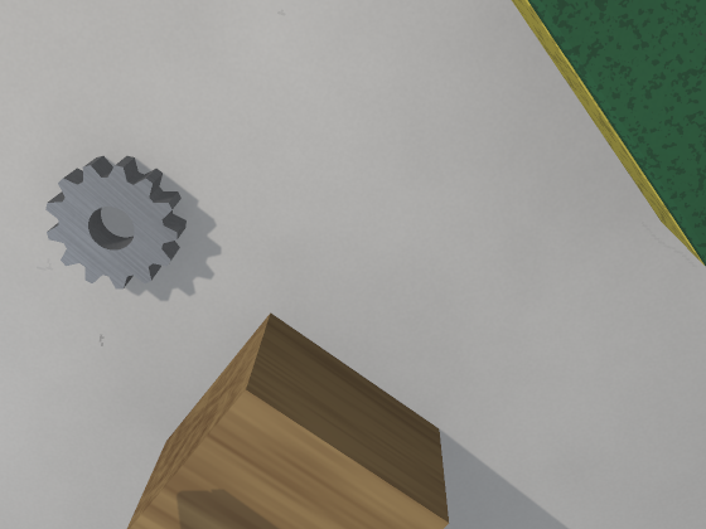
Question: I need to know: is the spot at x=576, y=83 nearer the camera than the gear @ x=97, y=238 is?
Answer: Yes

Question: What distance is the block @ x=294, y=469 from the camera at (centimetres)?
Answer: 14.7 centimetres

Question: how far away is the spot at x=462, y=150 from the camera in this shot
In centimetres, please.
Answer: 15.6 centimetres

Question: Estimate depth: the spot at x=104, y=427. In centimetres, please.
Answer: 18.3 centimetres

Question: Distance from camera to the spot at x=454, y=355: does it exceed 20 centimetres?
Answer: No

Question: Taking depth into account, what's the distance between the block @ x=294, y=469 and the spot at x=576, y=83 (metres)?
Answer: 0.085 metres

